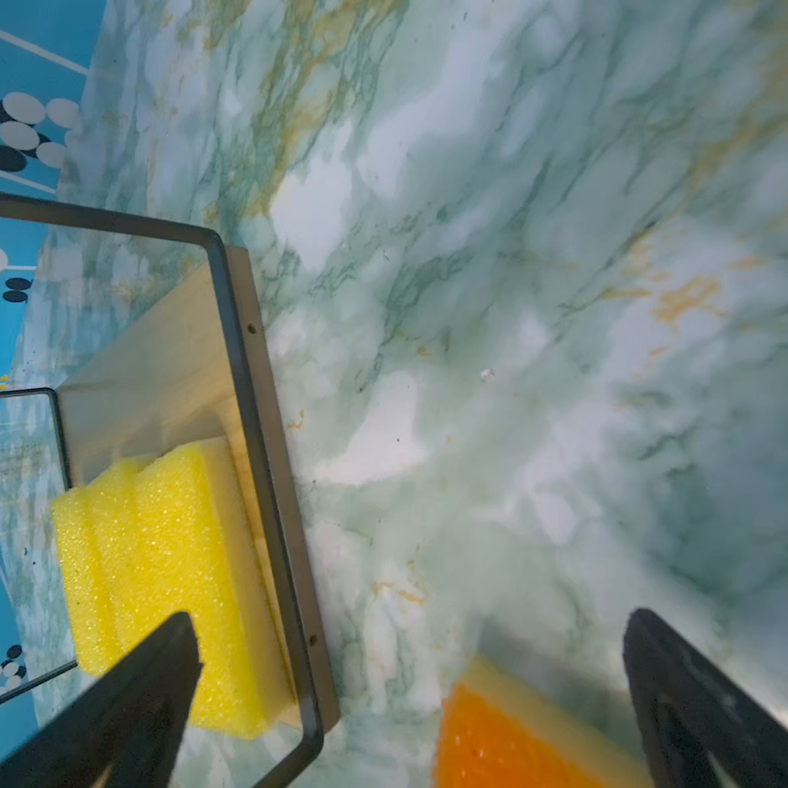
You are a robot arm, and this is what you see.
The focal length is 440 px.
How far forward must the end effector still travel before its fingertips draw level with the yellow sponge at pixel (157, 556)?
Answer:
About 0.094 meters.
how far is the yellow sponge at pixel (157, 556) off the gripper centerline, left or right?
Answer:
Left by 0.121 meters.
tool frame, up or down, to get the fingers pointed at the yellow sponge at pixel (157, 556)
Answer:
Down.
